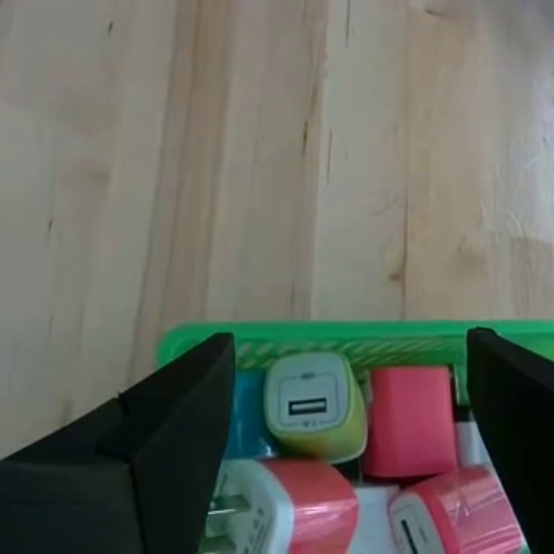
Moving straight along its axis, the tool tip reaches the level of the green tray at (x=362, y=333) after 51 millimeters.
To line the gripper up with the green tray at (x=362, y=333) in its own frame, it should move 5 millimeters right and 21 millimeters down.
